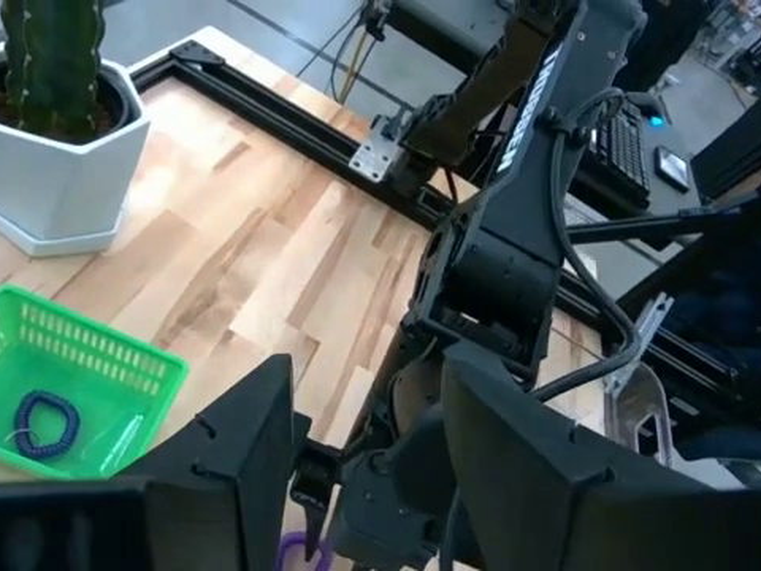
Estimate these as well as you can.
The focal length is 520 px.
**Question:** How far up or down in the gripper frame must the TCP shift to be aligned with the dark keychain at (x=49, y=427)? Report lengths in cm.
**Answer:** Move the gripper 17.4cm down.

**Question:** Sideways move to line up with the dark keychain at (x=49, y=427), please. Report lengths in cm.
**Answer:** Probably 22.1cm to the left.

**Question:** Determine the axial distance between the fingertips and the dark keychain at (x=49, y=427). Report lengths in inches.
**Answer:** Approximately 9.0in.

